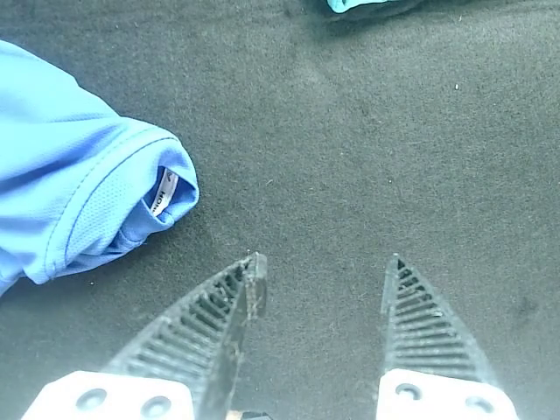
Report the point-to-point distance between point (59, 361) and point (435, 65). (Unit: m)
0.259m

Report the point-to-point distance between point (105, 331) and point (486, 330). (Unit: m)
0.207m

Report the point-to-point distance between point (444, 267) and point (429, 107). (Unit: m)
0.091m

